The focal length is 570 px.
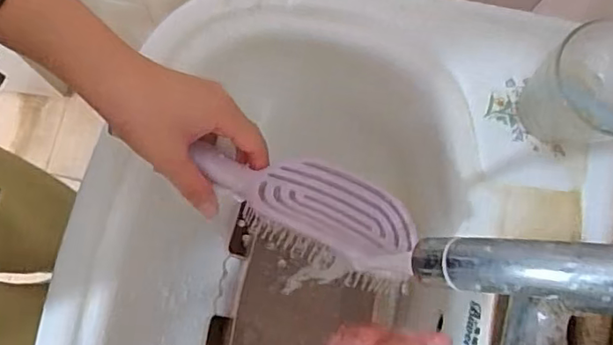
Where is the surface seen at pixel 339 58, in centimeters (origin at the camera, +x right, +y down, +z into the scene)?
(3.1, -10.7, 53.5)

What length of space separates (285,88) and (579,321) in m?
0.324

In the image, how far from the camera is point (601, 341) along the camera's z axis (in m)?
0.472

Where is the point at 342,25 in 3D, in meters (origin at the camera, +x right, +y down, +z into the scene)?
(0.033, -0.137, 0.528)

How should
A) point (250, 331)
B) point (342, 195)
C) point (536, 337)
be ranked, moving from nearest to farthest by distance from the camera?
point (342, 195)
point (536, 337)
point (250, 331)

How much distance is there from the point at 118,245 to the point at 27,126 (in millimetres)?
1053

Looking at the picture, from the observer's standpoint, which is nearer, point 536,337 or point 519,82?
point 536,337

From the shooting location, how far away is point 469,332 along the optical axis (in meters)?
0.481

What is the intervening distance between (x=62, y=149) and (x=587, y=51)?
1275mm

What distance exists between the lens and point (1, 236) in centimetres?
65.5

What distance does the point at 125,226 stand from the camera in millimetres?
503

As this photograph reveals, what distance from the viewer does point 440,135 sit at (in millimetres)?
533

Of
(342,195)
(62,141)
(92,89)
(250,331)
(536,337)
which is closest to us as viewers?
(92,89)

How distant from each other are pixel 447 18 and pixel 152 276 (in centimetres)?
36.3

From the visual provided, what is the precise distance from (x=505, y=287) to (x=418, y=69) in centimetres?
32.8

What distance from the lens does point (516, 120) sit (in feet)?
1.694

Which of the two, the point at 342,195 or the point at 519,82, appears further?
the point at 519,82

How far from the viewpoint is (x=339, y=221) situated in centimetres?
37.4

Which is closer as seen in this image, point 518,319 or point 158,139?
point 158,139

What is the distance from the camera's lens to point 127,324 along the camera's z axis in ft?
1.650

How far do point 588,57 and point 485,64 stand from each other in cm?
8.1

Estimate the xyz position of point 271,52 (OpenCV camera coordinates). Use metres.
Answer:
(-0.033, -0.114, 0.535)

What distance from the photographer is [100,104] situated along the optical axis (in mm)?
327
